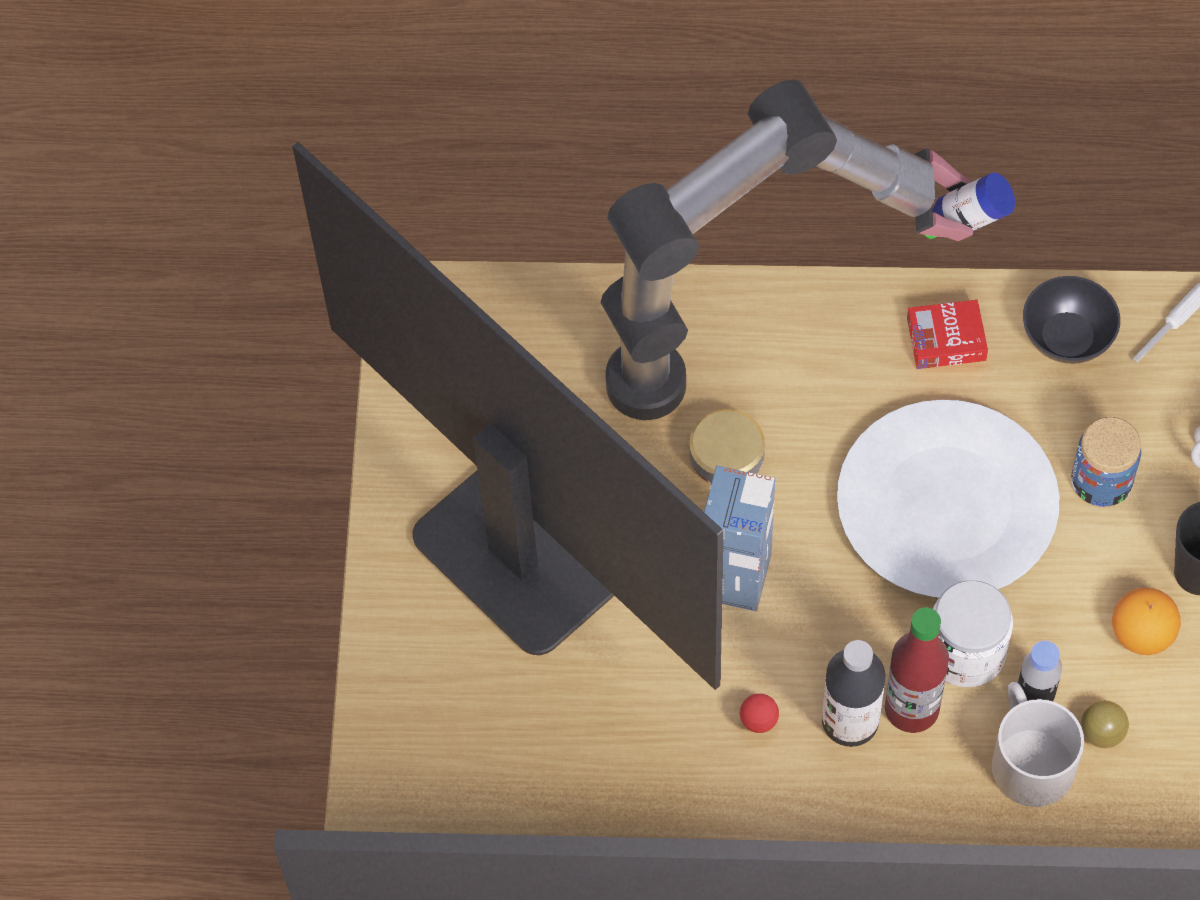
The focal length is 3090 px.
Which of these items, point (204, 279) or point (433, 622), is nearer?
point (433, 622)

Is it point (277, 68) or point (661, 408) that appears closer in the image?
point (661, 408)

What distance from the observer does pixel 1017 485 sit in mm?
3480

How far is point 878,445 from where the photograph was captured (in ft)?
11.49

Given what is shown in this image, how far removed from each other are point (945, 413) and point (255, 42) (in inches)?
60.28

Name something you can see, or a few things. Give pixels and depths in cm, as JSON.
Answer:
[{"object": "bottle", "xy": [917, 674], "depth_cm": 322.4}, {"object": "box", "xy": [743, 532], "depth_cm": 325.9}]

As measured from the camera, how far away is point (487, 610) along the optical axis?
134.84 inches

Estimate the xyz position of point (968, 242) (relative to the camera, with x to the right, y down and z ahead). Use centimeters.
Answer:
(52.7, -29.6, 442.1)

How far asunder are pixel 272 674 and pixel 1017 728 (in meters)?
1.20

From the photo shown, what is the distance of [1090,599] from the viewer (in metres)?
3.42

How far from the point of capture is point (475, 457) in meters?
3.36

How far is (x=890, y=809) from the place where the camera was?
10.880 ft

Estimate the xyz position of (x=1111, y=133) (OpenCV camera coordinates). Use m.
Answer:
(0.744, -0.460, 4.498)

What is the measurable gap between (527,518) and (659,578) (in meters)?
0.24

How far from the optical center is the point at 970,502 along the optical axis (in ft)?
11.40

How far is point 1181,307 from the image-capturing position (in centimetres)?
356.6

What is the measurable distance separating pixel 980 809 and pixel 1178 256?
1.34 m

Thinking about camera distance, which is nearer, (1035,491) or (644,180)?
(1035,491)
